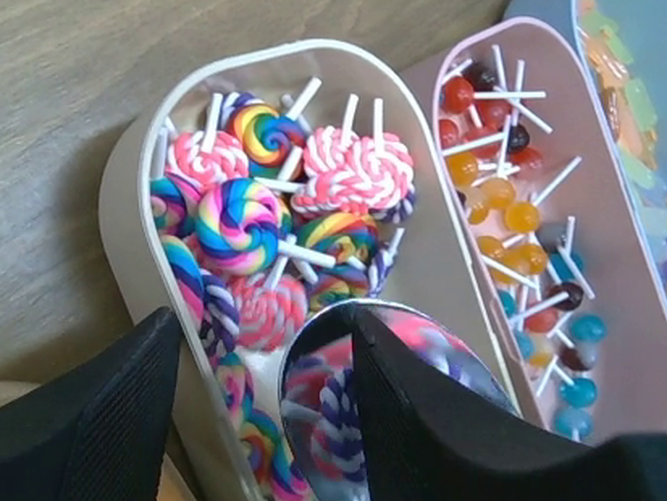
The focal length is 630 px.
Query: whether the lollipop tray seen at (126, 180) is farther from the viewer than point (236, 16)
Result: nope
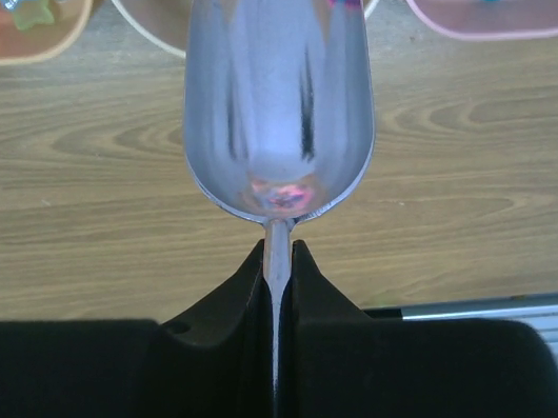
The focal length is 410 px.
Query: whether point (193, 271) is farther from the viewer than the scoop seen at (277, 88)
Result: yep
